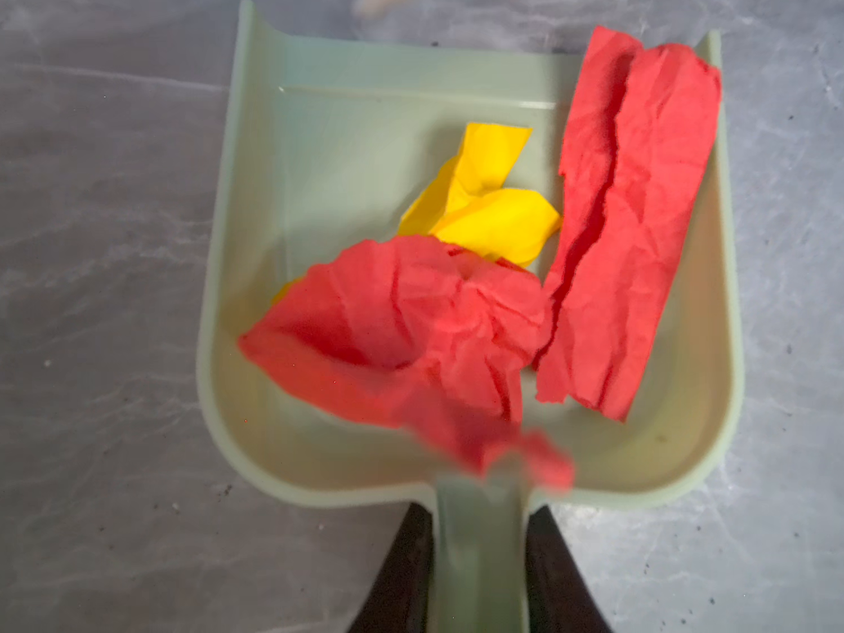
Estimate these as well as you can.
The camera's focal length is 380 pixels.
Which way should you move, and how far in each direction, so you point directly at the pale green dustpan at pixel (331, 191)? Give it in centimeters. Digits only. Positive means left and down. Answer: (4.1, -6.2)
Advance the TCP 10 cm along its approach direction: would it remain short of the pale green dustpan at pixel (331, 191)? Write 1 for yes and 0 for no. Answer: 0
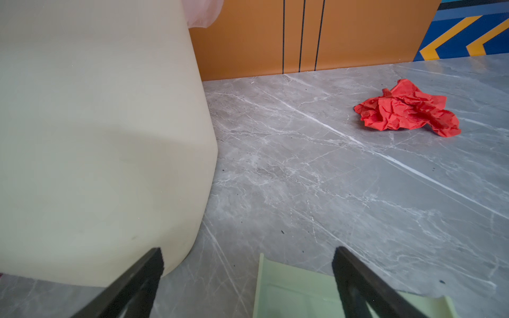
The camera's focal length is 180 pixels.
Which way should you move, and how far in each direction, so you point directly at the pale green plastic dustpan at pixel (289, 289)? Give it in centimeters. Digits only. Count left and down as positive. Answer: (-3.4, 6.6)
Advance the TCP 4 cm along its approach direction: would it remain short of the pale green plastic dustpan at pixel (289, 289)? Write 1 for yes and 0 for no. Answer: 0
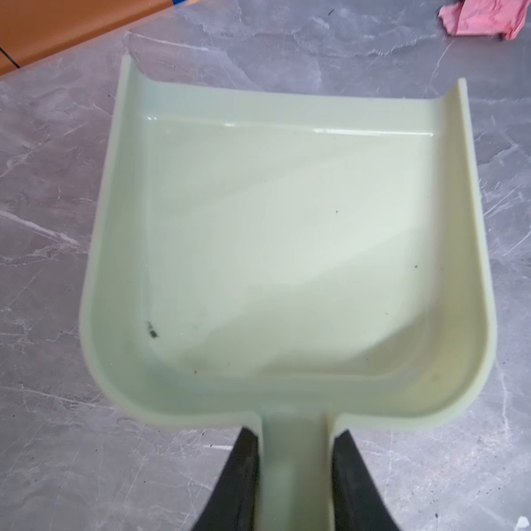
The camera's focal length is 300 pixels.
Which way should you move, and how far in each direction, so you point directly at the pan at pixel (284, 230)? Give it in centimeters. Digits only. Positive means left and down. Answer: (0.3, -4.4)
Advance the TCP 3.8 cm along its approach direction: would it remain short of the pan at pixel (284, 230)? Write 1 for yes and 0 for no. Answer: 1
